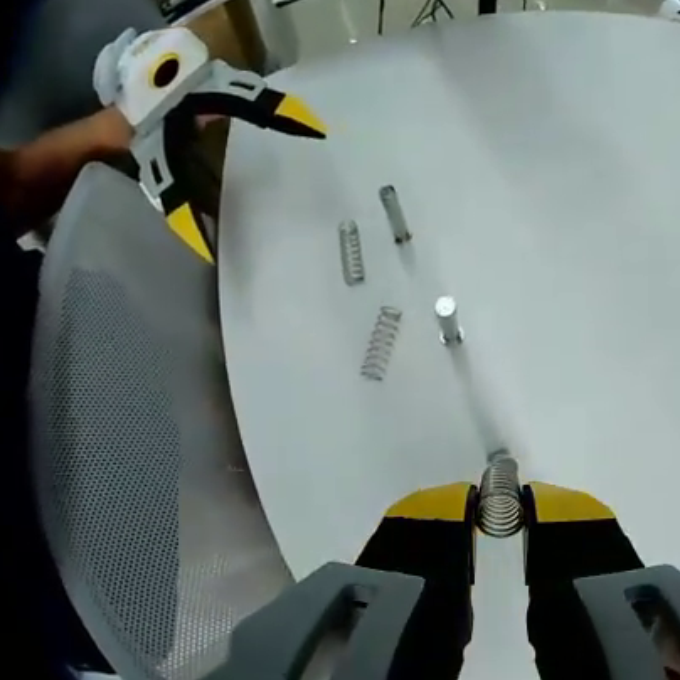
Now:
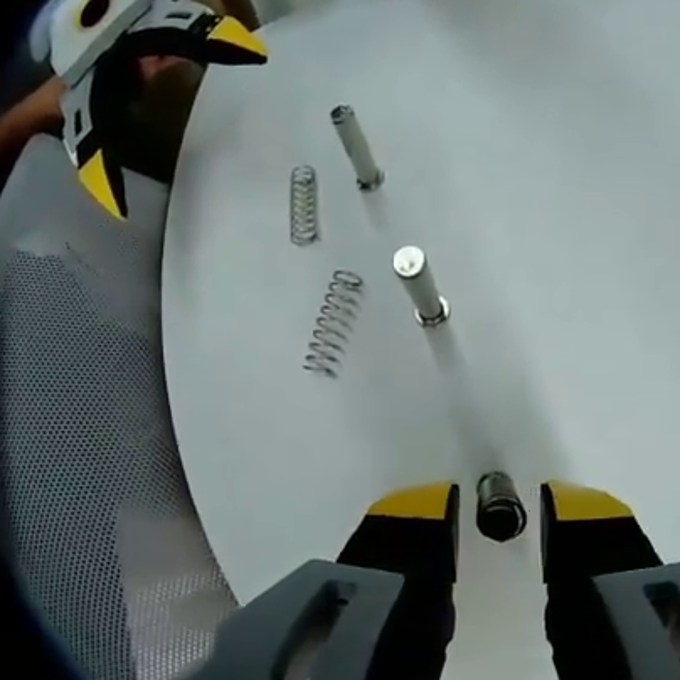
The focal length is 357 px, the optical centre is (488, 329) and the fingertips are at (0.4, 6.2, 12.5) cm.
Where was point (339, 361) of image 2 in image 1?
[385, 371]
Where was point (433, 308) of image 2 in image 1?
[453, 333]
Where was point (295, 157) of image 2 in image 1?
[340, 210]
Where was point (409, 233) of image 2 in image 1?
[436, 277]
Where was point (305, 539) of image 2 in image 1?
[355, 513]
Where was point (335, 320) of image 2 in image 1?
[383, 341]
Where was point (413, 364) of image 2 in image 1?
[439, 376]
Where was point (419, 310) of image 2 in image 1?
[444, 334]
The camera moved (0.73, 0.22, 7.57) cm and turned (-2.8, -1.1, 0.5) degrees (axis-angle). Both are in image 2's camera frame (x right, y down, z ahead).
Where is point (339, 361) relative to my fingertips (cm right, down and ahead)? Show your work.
Same point in image 1: (385, 371)
Lens distortion: too large to triangulate
Depth by eye ≈ 16.4 cm
Right of the camera ≈ -7.3 cm
Down from the camera ≈ 1.6 cm
From the fingertips = (right, down, depth) - fingertips = (-7.3, 1.6, 16.4) - (0.4, 6.2, 12.5) = (-7.7, -4.6, 3.9) cm
If I closed now, would that point be between the fingertips? no
